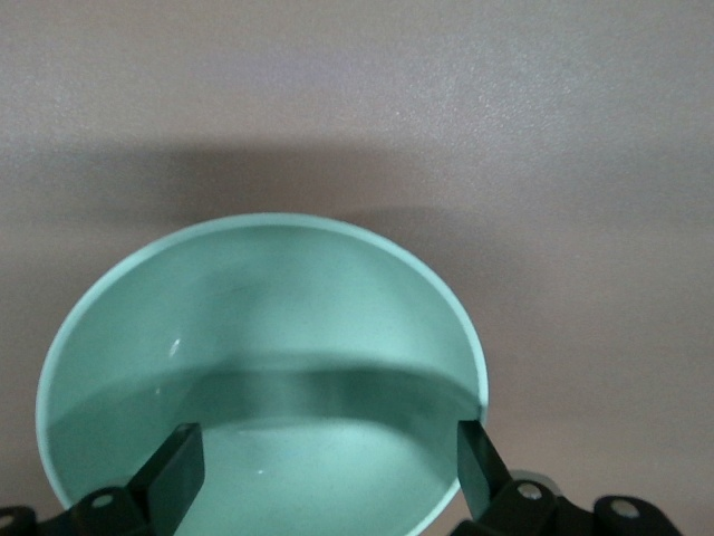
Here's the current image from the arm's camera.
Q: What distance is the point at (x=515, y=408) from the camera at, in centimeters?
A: Maybe 18.6 cm.
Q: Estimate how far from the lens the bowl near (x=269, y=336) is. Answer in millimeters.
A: About 175 mm.
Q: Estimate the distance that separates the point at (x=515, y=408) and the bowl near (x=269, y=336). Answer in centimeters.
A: About 11.0 cm, straight-line.
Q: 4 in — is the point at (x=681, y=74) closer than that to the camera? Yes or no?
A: no
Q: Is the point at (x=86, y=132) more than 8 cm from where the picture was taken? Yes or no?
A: yes
